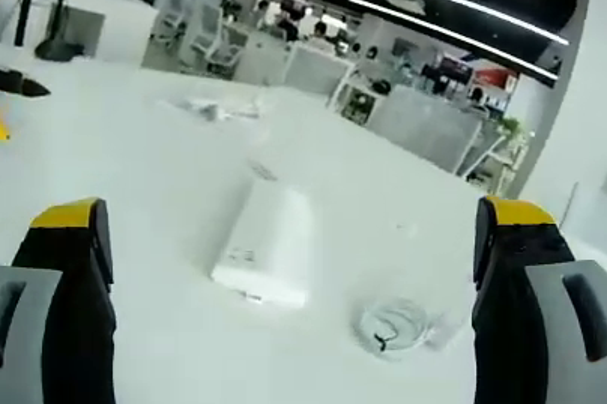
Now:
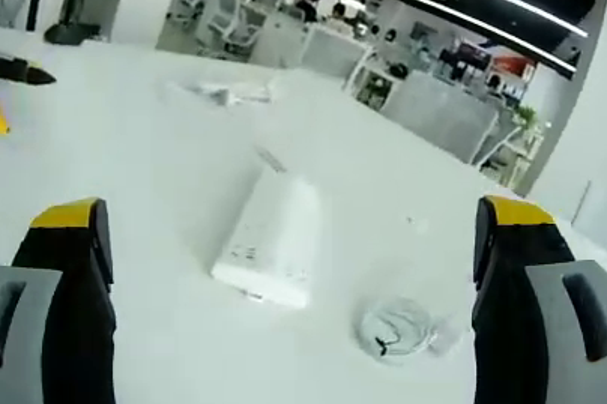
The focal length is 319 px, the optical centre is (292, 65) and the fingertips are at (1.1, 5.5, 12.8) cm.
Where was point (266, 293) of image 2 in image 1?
[265, 294]
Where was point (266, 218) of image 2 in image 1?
[261, 224]
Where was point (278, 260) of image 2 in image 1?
[275, 263]
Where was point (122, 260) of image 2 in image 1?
[121, 261]
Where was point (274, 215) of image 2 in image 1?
[268, 222]
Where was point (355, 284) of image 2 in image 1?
[349, 288]
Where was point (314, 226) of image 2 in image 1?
[308, 231]
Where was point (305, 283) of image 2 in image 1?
[304, 283]
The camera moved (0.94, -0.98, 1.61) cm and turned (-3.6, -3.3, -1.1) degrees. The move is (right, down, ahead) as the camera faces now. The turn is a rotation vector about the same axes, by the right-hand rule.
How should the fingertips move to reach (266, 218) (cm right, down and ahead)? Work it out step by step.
Match in image 1: (261, 224)
Lens distortion: too large to triangulate
Depth ≈ 31.2 cm
Right of the camera ≈ -2.8 cm
Down from the camera ≈ 16.3 cm
From the fingertips = (right, down, depth) − fingertips = (-2.8, 16.3, 31.2) − (1.1, 5.5, 12.8) = (-3.9, 10.8, 18.4) cm
Between the fingers? no
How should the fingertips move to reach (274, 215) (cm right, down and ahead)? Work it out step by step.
Match in image 1: (268, 222)
Lens distortion: too large to triangulate
Depth ≈ 32.0 cm
Right of the camera ≈ -2.0 cm
Down from the camera ≈ 16.4 cm
From the fingertips = (right, down, depth) − fingertips = (-2.0, 16.4, 32.0) − (1.1, 5.5, 12.8) = (-3.1, 10.9, 19.2) cm
Between the fingers? no
